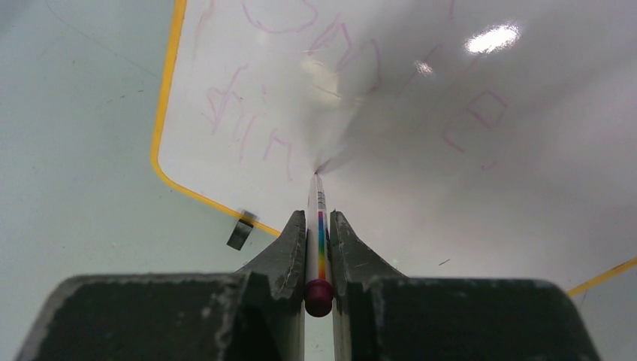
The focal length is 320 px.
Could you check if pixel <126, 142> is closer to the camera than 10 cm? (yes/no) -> no
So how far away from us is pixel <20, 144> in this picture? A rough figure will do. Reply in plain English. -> The range from the camera to pixel <20, 144> is 26 cm.
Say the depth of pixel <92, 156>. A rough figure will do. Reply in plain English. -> The distance between the lens and pixel <92, 156> is 27 cm.
